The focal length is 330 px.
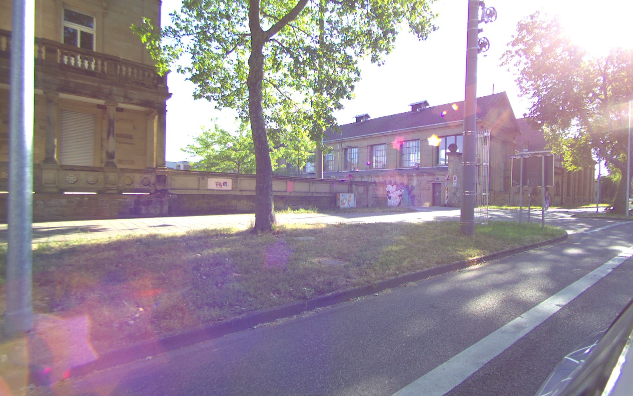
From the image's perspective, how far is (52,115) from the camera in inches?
414

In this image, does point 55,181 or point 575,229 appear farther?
point 575,229

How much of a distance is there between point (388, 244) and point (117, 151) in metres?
11.4

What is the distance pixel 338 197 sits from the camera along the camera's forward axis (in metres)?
18.7

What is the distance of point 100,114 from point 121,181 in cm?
264

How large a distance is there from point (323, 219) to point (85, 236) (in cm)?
682

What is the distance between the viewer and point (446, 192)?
93.2ft

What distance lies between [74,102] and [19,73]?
11441mm

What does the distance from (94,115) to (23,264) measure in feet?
31.8

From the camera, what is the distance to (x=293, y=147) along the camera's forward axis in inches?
1018

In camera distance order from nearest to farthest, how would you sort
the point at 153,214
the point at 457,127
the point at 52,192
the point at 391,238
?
1. the point at 391,238
2. the point at 52,192
3. the point at 153,214
4. the point at 457,127

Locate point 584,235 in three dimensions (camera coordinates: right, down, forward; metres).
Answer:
(10.19, 1.48, 12.24)

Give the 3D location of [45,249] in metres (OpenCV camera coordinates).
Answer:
(-5.06, 1.01, 6.22)

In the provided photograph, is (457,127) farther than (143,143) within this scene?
Yes

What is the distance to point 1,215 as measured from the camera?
9706 millimetres

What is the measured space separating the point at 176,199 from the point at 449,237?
1011 centimetres

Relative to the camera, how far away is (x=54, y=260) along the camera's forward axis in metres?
5.29

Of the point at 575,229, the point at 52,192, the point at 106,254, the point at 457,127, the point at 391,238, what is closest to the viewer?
the point at 106,254

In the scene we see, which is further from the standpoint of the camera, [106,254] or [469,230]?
[469,230]

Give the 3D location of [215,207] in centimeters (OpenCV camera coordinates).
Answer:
(-417, 55, 1416)

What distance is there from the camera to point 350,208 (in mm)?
17697

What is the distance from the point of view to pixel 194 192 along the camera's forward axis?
44.6 feet

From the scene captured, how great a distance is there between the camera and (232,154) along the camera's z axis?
2123cm
